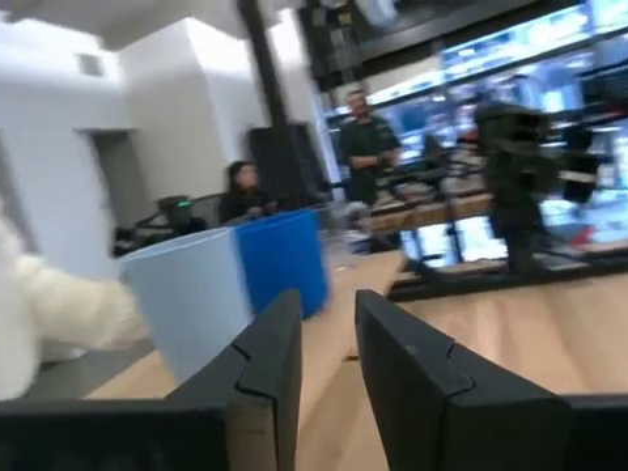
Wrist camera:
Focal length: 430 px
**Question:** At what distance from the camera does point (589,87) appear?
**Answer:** 4.22 m

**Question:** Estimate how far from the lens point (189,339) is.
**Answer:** 0.26 m

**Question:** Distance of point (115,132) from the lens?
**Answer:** 4.48 m

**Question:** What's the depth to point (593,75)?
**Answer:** 4.19 m

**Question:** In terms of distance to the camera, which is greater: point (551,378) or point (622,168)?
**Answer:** point (622,168)

